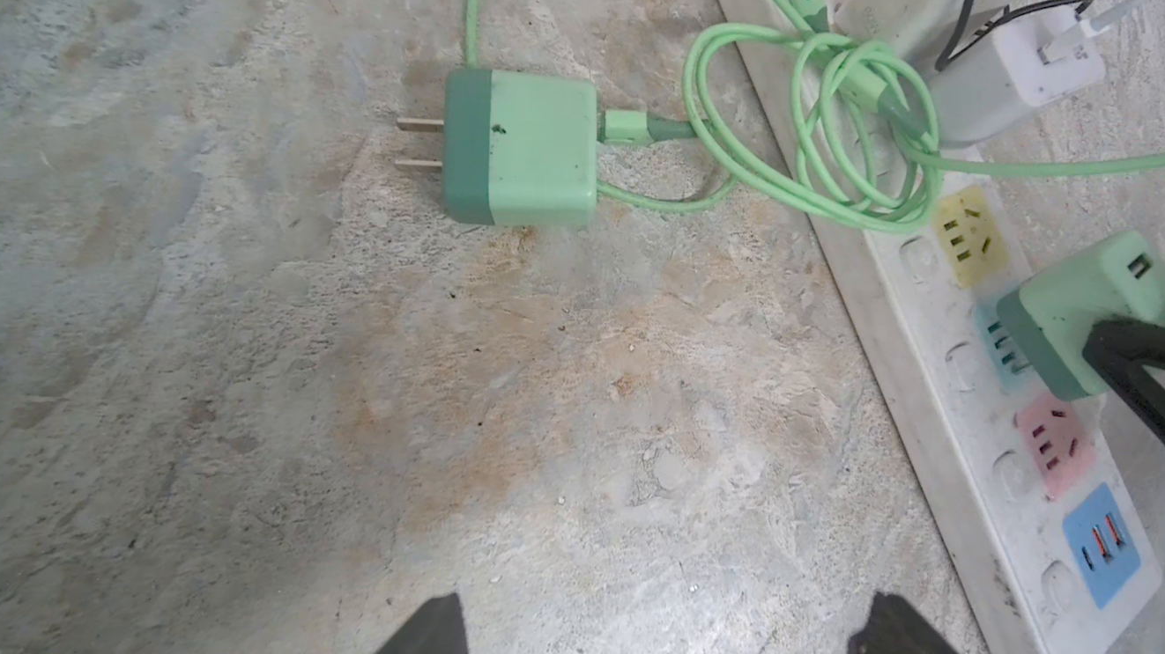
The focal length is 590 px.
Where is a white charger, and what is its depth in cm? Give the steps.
Pixel: (997, 82)
Edges: (987, 32), (1029, 114)
Size in pixels = √((1029 − 987)² + (114 − 32)²) = 92 px
Real size ≈ 3.2 cm
Depth = focal length × real size ÷ size in pixels = 590 × 3.2 ÷ 92 = 20.5 cm
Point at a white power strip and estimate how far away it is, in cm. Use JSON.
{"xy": [1043, 554], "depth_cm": 22.7}
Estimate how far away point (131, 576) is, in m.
0.14
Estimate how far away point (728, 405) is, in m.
0.21
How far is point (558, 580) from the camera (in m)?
0.18
